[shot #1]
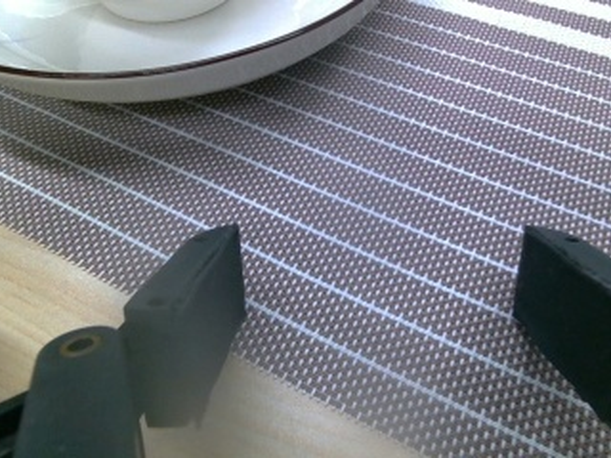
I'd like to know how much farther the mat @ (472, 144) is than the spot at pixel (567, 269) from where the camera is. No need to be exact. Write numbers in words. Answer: Six centimetres
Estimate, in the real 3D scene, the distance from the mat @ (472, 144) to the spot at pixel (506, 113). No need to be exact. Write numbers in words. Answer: Two centimetres
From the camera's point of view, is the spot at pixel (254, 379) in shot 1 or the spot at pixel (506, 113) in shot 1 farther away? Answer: The spot at pixel (506, 113) in shot 1
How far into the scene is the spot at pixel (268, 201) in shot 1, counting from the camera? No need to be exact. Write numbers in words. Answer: Twelve centimetres
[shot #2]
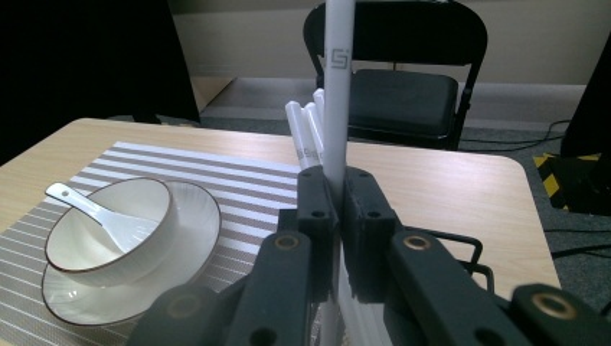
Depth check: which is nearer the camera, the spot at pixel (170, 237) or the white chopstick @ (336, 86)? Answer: The white chopstick @ (336, 86)
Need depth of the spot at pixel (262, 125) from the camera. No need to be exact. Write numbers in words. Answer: One hundred seventy-eight centimetres
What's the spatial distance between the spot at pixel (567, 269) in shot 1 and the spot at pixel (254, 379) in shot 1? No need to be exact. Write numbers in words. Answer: Seven centimetres
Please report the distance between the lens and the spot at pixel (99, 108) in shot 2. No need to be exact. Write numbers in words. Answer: One hundred fifty-nine centimetres
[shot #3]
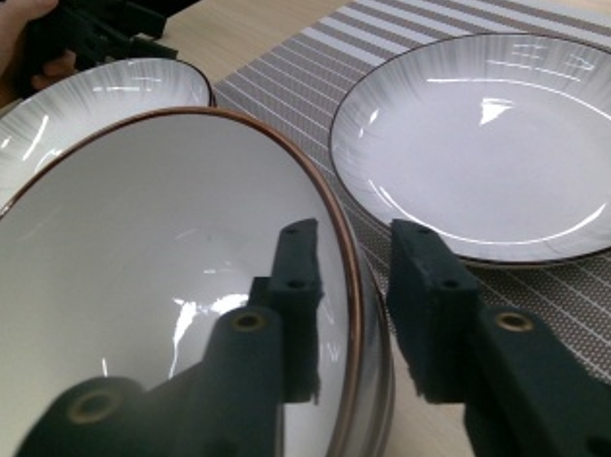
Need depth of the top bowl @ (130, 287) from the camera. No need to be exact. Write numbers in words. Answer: Twenty centimetres
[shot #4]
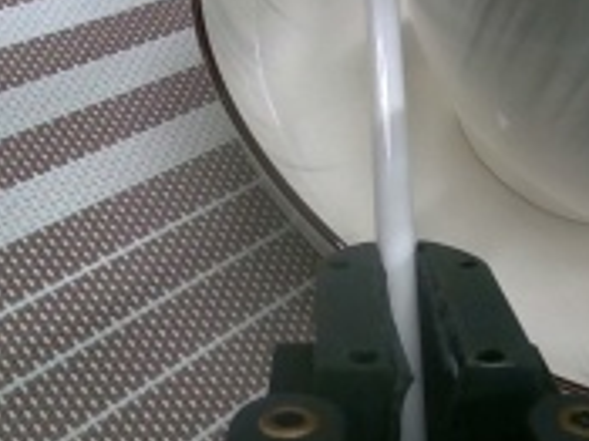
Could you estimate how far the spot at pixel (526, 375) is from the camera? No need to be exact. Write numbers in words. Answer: Seven centimetres
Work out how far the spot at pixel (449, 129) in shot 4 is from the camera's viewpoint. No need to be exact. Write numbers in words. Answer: Seventeen centimetres
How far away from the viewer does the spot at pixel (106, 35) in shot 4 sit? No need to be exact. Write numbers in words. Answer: Seventeen centimetres
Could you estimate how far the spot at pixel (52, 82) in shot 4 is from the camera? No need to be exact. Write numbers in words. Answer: Sixteen centimetres
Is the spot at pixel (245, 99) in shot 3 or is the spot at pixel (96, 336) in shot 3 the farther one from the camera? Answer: The spot at pixel (245, 99) in shot 3
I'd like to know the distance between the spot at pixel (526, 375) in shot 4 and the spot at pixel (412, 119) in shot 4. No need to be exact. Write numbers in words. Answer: Ten centimetres
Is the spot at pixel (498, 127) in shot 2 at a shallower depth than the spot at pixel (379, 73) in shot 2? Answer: No
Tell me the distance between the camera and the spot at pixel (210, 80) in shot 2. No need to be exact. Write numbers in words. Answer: Two hundred seven centimetres
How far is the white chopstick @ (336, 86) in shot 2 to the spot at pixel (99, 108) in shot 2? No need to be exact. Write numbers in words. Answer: One hundred eighty-six centimetres
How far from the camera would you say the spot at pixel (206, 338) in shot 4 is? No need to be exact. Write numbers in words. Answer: Fourteen centimetres
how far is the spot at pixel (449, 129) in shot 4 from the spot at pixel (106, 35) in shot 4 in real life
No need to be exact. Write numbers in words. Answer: Eight centimetres
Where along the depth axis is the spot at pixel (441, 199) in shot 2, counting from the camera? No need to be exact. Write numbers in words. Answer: Thirty-seven centimetres
